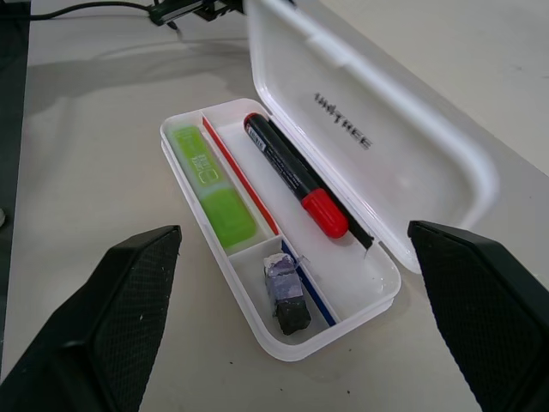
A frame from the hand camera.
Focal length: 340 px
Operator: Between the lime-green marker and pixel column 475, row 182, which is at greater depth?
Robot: lime-green marker
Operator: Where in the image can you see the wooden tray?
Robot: no wooden tray visible
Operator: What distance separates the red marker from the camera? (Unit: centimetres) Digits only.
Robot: 24.3
